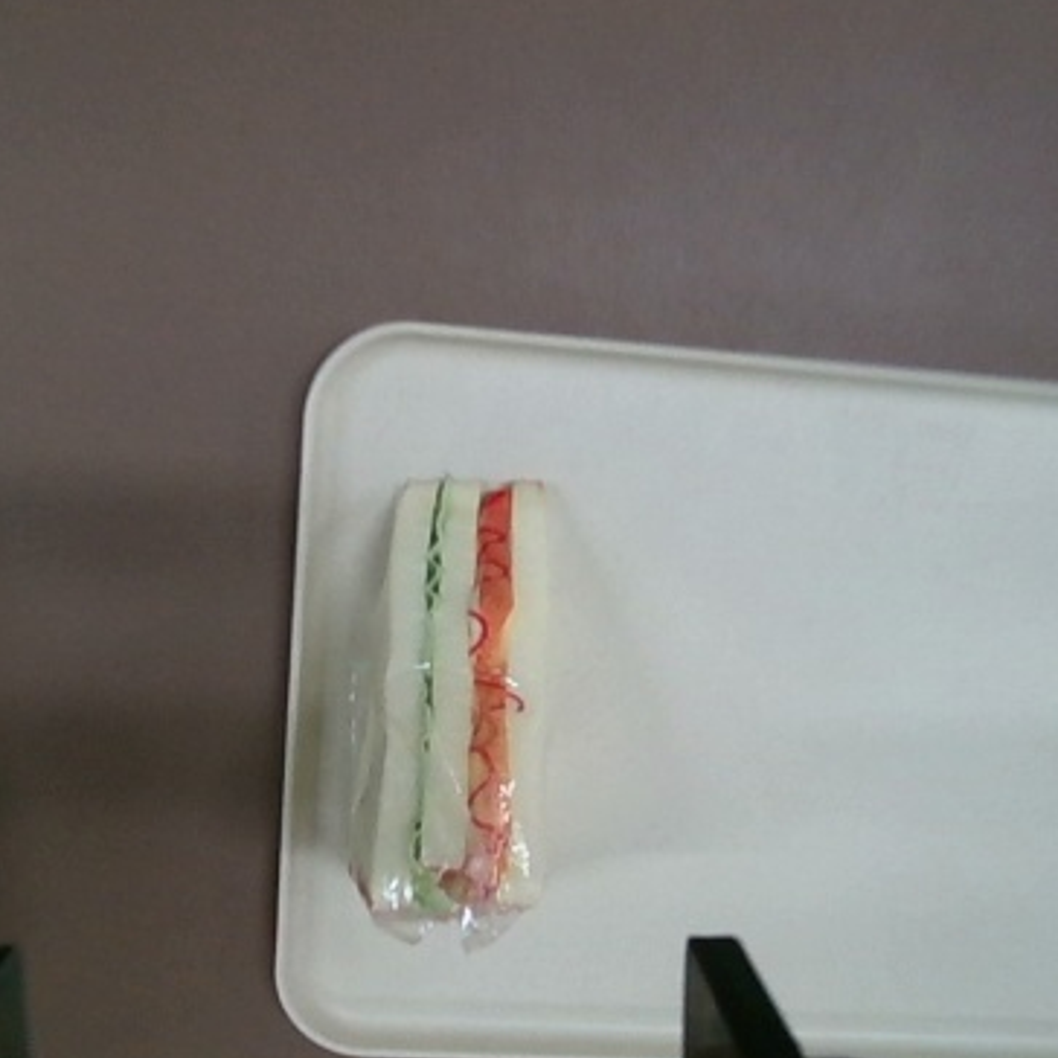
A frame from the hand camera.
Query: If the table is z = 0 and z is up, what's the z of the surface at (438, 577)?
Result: It's 3.1 centimetres up.
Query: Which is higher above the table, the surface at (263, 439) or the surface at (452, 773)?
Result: The surface at (452, 773) is higher.
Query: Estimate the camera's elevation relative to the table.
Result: The camera is at 38.6 centimetres.
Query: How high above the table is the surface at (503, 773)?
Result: It's 7.6 centimetres up.
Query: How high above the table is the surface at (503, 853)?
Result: Its height is 8.9 centimetres.
